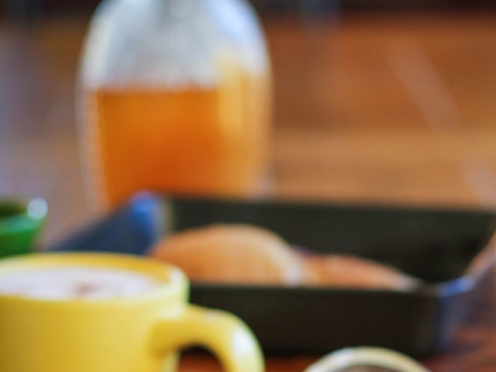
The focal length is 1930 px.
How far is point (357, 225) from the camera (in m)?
1.122
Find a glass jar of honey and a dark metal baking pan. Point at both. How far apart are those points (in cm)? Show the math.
Glass jar of honey: pixel (173, 77), depth ≈ 123.2 cm
Dark metal baking pan: pixel (335, 229), depth ≈ 111.9 cm
Difference in the image plane ≈ 14.6 cm
Depth difference = 123.2 - 111.9 = 11.3 cm
Straight-line distance = √(difference in the image plane² + depth difference²) = √(14.6² + 11.3²) = 18.5 cm
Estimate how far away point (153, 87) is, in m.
1.224
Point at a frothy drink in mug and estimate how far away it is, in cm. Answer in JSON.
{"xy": [72, 283], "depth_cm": 89.4}
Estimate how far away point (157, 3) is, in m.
1.254
